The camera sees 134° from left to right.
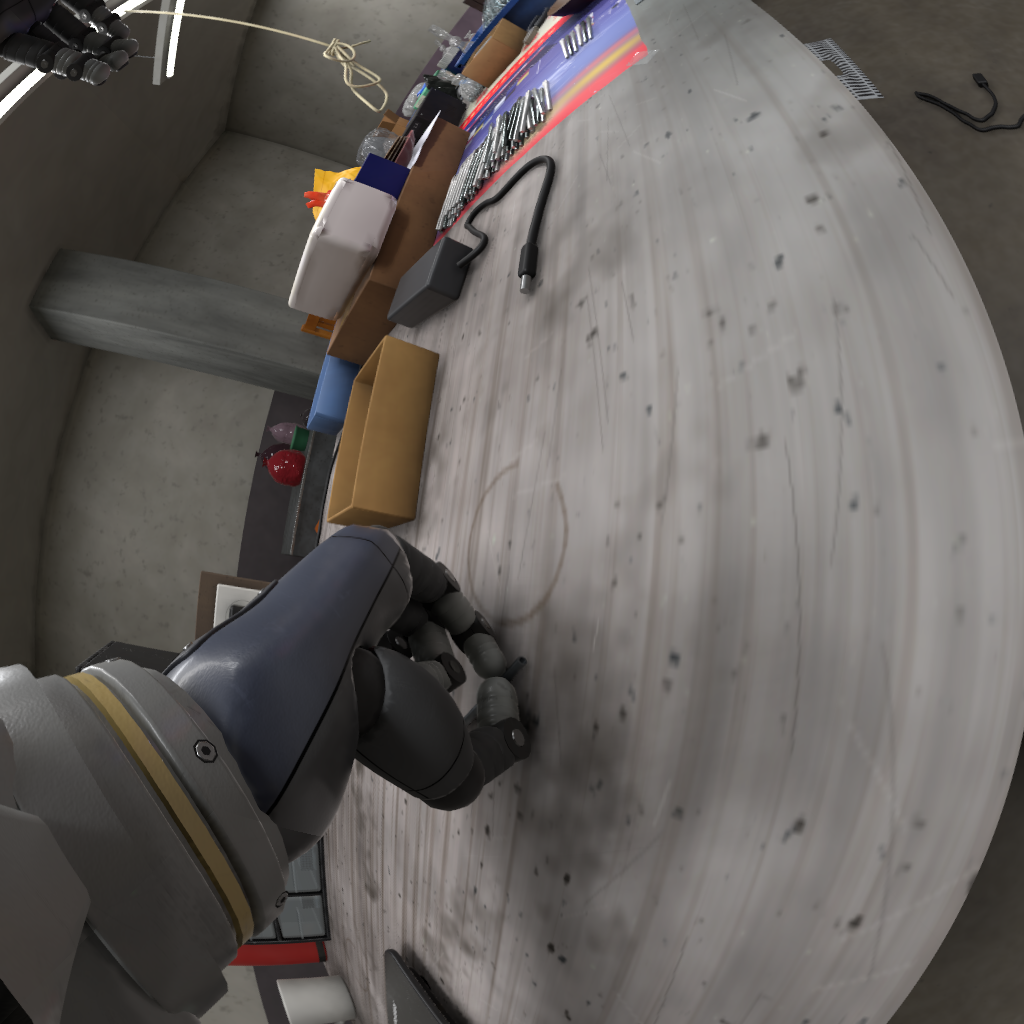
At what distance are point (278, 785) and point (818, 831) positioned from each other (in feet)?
0.373

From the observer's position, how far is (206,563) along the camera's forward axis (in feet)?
9.289

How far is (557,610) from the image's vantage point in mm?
158

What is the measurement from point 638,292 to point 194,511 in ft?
12.036

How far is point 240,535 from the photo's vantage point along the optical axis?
9.893 ft

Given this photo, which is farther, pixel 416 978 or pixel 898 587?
pixel 416 978

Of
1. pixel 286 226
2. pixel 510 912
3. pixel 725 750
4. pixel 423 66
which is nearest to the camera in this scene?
pixel 725 750

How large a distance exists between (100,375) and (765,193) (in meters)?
4.201

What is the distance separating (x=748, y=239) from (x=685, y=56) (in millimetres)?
171

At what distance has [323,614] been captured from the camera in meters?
0.088

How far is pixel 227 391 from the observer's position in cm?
299.8

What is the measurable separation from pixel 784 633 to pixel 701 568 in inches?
1.20

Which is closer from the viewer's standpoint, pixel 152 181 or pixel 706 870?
pixel 706 870

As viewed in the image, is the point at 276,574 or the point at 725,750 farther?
the point at 276,574

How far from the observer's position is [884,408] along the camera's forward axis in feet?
0.244

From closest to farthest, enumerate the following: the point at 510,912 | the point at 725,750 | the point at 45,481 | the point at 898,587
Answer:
the point at 898,587, the point at 725,750, the point at 510,912, the point at 45,481

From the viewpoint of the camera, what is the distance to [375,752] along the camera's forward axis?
87mm

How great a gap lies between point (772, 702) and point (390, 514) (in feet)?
0.798

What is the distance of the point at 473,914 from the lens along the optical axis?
15.5 cm

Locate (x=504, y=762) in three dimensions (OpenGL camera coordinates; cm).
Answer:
(-0.2, -8.2, -12.7)

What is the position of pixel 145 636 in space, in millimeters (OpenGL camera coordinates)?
(-2837, -964, -2459)

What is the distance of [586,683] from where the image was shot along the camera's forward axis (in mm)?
138

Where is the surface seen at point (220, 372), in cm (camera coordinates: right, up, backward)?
(-186.5, 89.2, -227.5)
